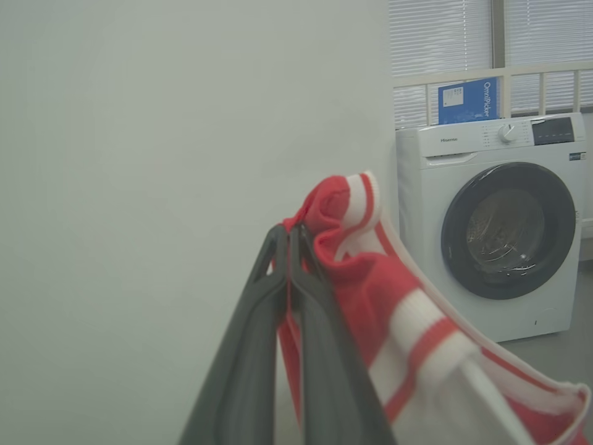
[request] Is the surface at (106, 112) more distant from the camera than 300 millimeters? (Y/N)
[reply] Y
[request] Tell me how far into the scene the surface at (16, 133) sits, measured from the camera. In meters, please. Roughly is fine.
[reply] 0.37 meters
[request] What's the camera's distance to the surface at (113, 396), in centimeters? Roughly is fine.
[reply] 48 centimeters
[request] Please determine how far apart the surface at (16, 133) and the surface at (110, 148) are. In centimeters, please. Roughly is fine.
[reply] 18 centimeters
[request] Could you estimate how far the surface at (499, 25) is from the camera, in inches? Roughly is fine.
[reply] 50 inches
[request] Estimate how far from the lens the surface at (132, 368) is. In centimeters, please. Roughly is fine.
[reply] 50 centimeters
